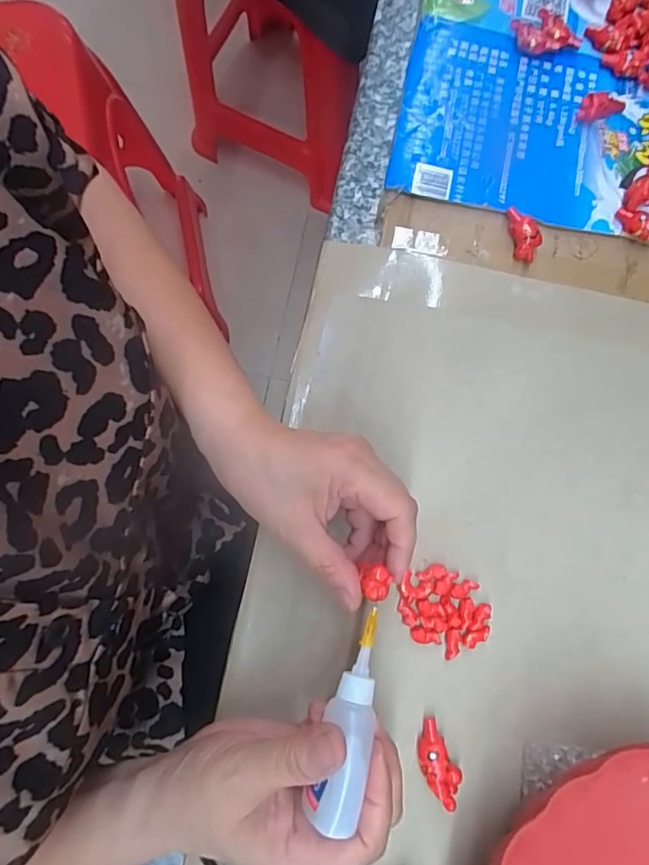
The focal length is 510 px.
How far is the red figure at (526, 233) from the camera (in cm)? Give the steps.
Endpoints: (514, 208), (524, 265)
Actual size ~ 3.9 cm
Size in pixels = sqrt((524 - 514)**2 + (265 - 208)**2) = 58 px
Distance from the camera = focal length * actual size / size in pixels = 510 * 3.9 / 58 = 34.3 cm
